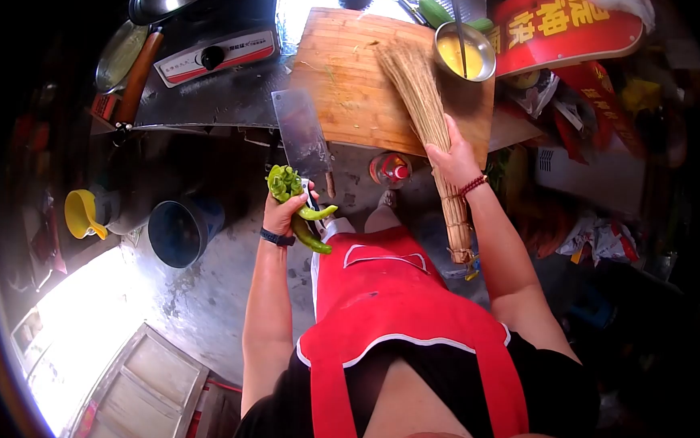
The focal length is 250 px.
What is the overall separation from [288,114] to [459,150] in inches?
12.83

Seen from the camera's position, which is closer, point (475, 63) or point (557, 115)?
point (475, 63)

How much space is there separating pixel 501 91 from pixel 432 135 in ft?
1.57

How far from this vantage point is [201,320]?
1.35m

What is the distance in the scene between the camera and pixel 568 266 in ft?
4.95

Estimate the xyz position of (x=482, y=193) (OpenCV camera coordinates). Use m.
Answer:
(0.210, -0.042, 0.351)

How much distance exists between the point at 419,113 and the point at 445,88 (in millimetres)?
143

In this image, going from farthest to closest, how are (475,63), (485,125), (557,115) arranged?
(557,115) → (485,125) → (475,63)

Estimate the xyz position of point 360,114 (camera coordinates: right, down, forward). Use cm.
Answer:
(1.8, -21.8, 48.0)

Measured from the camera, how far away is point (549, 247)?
131.3 cm

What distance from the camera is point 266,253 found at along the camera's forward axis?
0.42m

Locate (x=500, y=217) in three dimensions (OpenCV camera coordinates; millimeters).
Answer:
(236, -4, 336)

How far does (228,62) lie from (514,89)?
0.80 meters

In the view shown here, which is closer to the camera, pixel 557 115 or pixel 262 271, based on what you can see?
pixel 262 271

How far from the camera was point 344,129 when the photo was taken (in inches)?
19.04

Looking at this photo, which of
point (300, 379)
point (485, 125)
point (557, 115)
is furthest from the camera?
point (557, 115)

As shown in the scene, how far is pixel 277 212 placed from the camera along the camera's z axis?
1.402 ft

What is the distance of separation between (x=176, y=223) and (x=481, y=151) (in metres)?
1.35

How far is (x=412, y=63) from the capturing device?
0.41 m

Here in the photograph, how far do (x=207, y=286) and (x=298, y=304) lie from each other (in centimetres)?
59.4

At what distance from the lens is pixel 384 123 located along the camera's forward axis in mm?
487

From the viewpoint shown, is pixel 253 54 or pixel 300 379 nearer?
pixel 300 379

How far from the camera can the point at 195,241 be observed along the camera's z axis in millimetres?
1094
